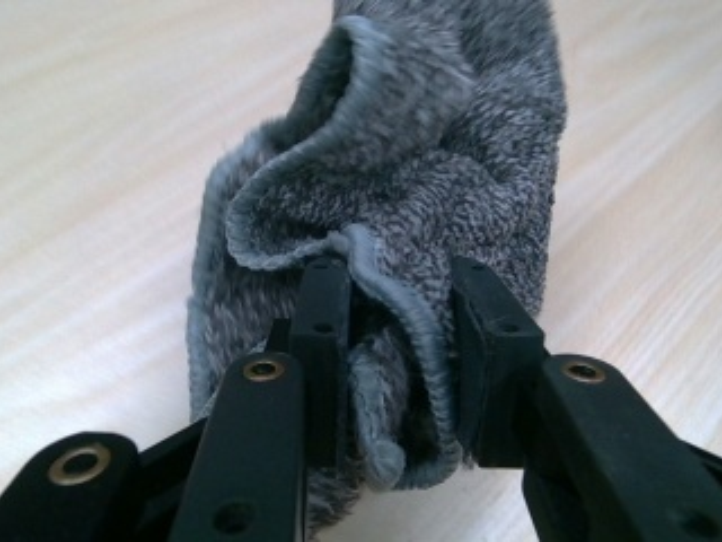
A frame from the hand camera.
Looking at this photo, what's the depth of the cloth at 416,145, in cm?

11.0 cm

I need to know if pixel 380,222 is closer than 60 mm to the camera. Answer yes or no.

no

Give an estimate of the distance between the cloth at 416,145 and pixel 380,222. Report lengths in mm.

19 mm

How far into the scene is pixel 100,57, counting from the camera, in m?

0.245 m

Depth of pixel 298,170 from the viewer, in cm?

10.7 cm

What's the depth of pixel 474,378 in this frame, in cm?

8.2 cm

